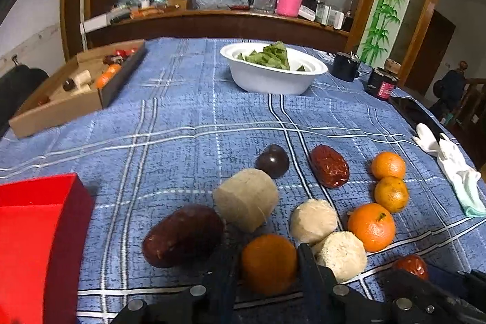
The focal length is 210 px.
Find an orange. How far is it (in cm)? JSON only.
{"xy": [269, 258], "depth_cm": 10.5}
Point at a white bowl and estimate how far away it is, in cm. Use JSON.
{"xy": [252, 77], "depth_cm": 23.4}
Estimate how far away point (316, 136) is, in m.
0.222
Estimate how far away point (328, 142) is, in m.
0.219
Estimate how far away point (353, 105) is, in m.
0.282
